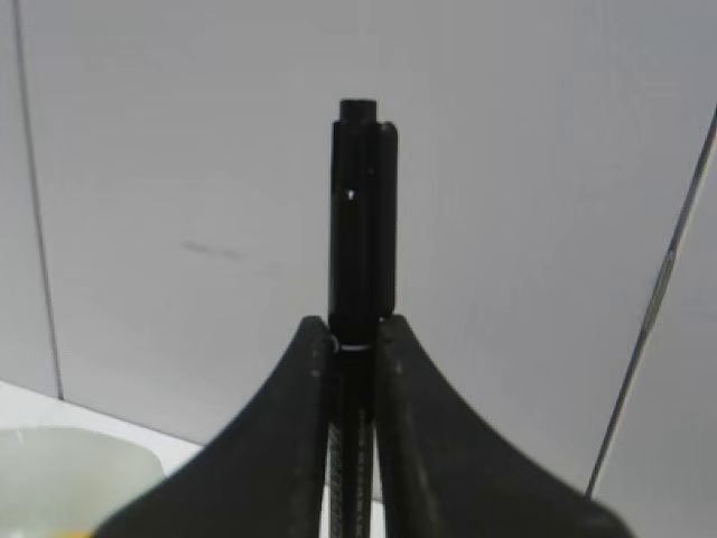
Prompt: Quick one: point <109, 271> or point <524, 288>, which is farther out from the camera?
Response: point <109, 271>

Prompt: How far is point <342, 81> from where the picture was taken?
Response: 14.0 inches

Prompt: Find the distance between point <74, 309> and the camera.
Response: 18.9 inches

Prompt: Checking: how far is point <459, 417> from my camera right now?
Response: 3.2 inches

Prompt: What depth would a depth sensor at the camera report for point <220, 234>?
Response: 16.3 inches

